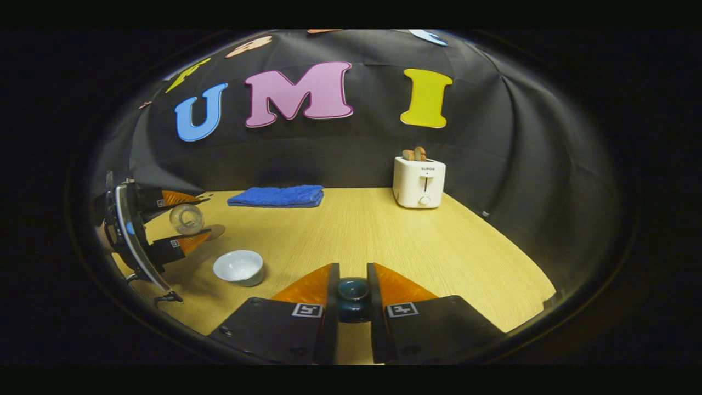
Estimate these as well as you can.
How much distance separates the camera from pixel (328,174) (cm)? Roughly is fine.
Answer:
Pixel (328,174) sits about 67 centimeters away.
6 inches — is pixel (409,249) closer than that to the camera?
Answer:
No.
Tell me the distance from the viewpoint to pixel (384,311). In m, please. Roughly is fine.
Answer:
Looks like 0.07 meters.
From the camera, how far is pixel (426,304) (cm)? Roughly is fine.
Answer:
Approximately 7 centimeters.
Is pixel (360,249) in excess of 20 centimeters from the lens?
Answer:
Yes.
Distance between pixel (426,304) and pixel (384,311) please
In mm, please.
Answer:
Roughly 21 millimeters.
